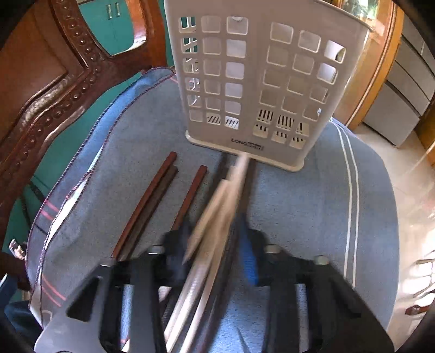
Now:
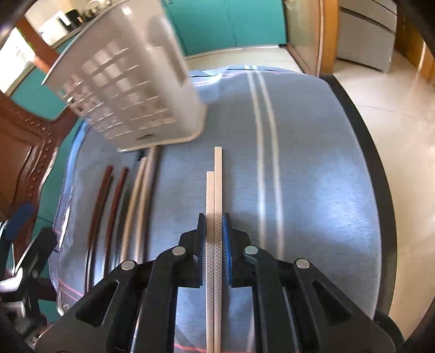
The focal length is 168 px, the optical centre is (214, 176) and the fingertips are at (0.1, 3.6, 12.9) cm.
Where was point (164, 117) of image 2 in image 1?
[295, 140]
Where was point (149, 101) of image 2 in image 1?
[303, 119]
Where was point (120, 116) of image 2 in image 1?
[244, 108]
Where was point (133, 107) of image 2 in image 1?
[279, 111]
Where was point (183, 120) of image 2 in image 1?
[304, 151]
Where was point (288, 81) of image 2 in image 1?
[363, 148]
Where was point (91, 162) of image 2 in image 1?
[138, 134]
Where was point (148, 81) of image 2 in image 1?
[323, 102]
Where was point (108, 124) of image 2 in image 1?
[215, 105]
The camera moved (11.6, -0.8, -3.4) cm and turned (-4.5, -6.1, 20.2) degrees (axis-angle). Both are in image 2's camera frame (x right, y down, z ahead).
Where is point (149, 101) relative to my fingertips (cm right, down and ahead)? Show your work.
In image 1: (303, 119)
Lens distortion: too large to triangulate
Estimated depth ~ 13.4 cm
Right of the camera ~ -5.9 cm
Down from the camera ~ -6.9 cm
Offset = (right, down, depth) - fingertips = (-5.9, -6.9, 13.4) - (0.1, 3.6, 12.9) = (-6.0, -10.5, 0.5) cm
Is that point where the fingertips would close? no
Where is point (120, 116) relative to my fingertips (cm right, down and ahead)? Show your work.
In image 1: (244, 108)
Lens distortion: too large to triangulate
Estimated depth ~ 15.1 cm
Right of the camera ~ -10.1 cm
Down from the camera ~ -6.4 cm
Offset = (right, down, depth) - fingertips = (-10.1, -6.4, 15.1) - (0.1, 3.6, 12.9) = (-10.2, -10.0, 2.2) cm
Is that point where the fingertips would close? no
